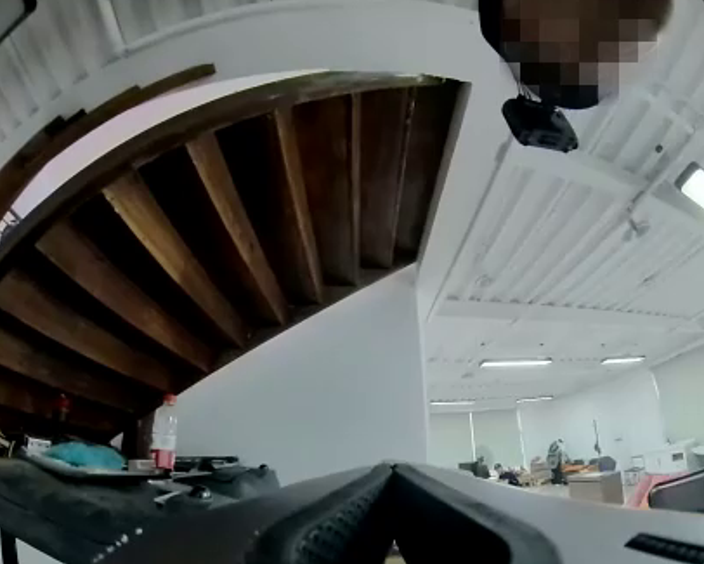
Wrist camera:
Estimate the distance that separates the surface at (614, 401) and the surface at (314, 328). (in metres) Just the number.
=> 6.04
Tell me if the surface at (314, 328) is nearer to the camera than 4 m.
=> yes
From this vantage point, how far off is the surface at (399, 353) in metres? Just the number.
=> 1.62
